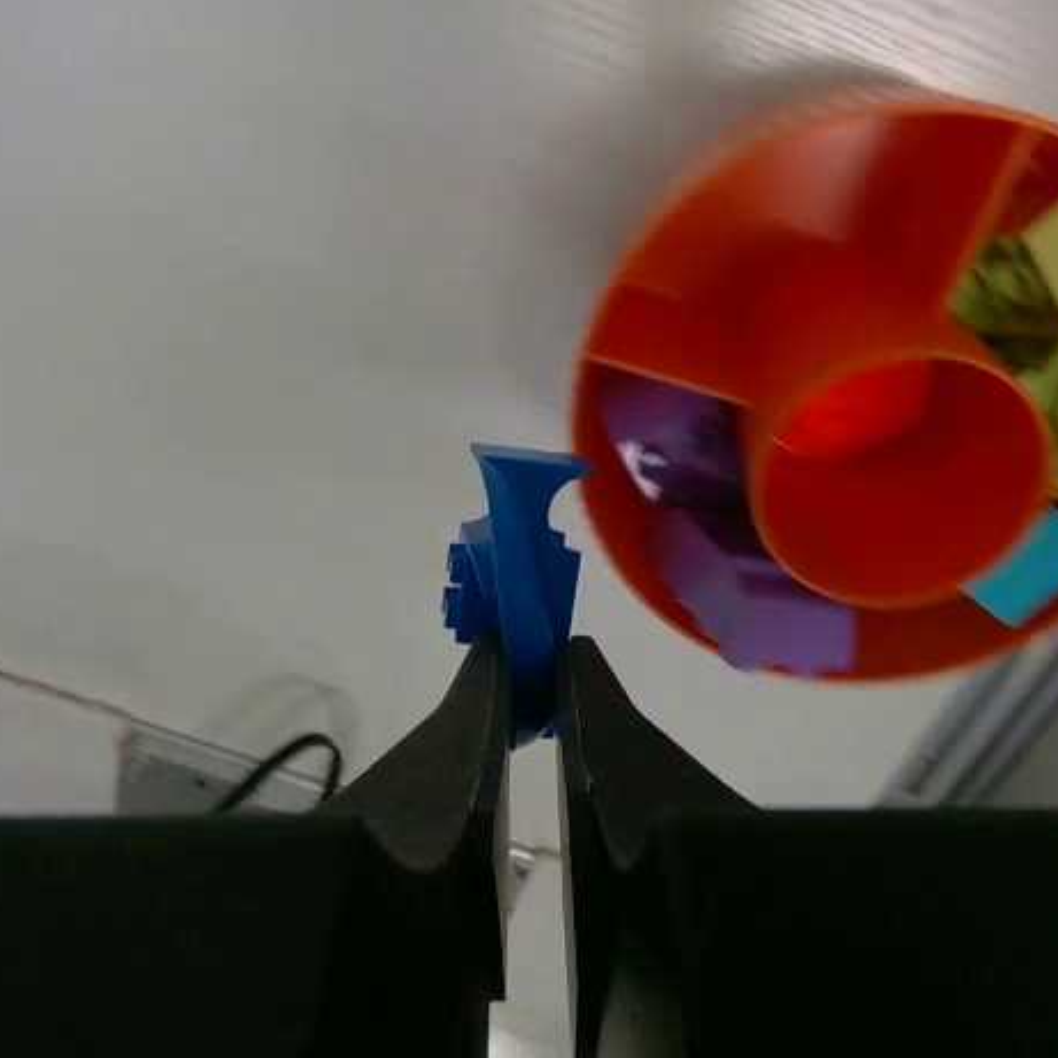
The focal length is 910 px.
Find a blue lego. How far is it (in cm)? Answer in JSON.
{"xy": [512, 565], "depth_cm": 13.6}
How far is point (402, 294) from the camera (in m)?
0.308
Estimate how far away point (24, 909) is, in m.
0.032
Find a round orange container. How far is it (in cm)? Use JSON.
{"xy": [792, 276], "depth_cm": 25.0}
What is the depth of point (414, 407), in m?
0.328
